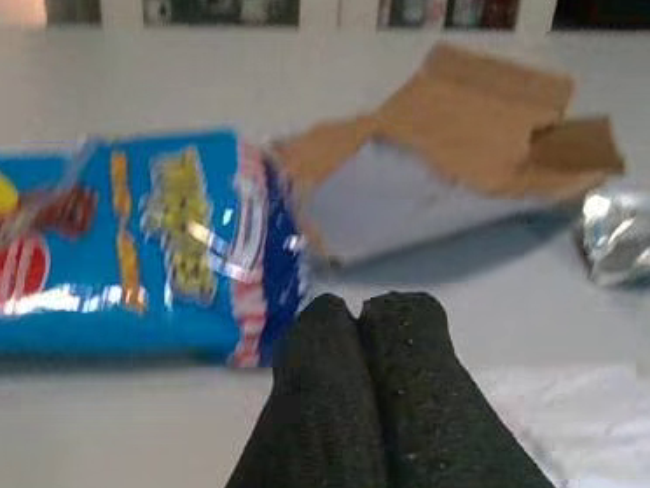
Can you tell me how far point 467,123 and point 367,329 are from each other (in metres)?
0.316

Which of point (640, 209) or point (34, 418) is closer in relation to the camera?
point (34, 418)

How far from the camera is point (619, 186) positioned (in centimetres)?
35.4

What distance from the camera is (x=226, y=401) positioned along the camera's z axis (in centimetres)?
20.2

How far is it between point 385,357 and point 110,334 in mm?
138

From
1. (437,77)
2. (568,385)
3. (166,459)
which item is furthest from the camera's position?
(437,77)

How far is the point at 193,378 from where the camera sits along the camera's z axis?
0.210 m

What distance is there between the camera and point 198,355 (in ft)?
0.716

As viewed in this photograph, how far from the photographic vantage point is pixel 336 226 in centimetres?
24.6

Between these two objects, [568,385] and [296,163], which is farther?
[296,163]

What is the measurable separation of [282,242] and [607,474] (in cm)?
11.7

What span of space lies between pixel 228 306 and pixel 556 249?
0.496 feet

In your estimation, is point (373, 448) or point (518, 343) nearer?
point (373, 448)

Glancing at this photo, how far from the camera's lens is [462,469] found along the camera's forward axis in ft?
0.205

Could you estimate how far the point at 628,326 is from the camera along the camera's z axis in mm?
249

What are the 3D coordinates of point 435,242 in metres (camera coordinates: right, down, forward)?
(0.045, 0.000, 0.292)

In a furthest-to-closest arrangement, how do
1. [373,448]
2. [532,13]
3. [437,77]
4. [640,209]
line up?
[532,13], [437,77], [640,209], [373,448]

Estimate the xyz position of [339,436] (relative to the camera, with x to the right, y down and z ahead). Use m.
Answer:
(0.001, 0.018, 0.064)

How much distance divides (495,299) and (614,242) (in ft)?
0.191

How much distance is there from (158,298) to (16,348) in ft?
0.136

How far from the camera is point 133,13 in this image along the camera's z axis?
3.300 ft

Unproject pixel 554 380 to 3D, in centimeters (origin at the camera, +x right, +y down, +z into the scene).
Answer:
(7.1, 4.2, 21.8)

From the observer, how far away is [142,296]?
203 mm
